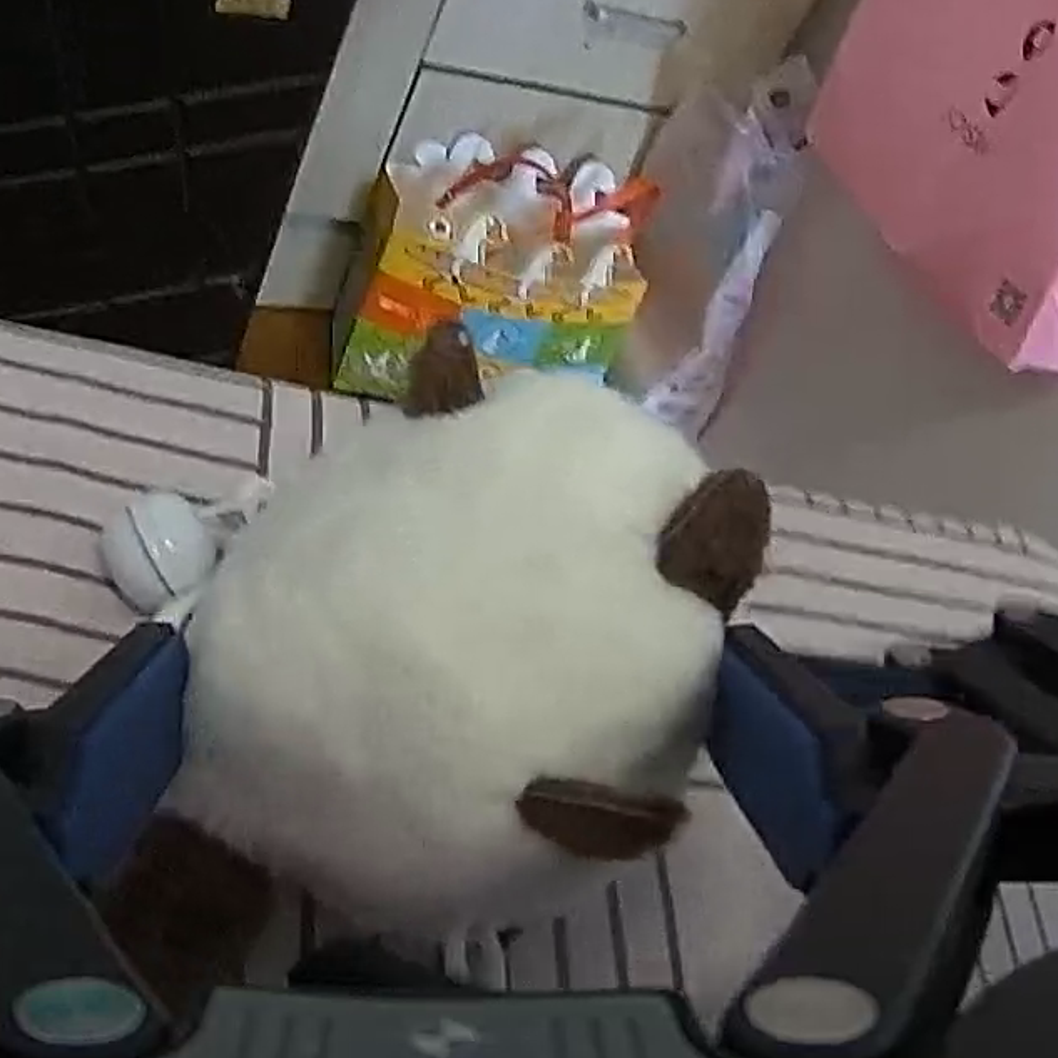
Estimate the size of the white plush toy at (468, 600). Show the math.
Real size: about 7.7 cm
Opposite edges: (364, 935), (540, 373)
Size in pixels = sqrt((540 - 364)^2 + (935 - 373)^2) = 589 px
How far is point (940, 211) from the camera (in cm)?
79.8
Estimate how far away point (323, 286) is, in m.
1.233
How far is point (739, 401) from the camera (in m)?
1.148
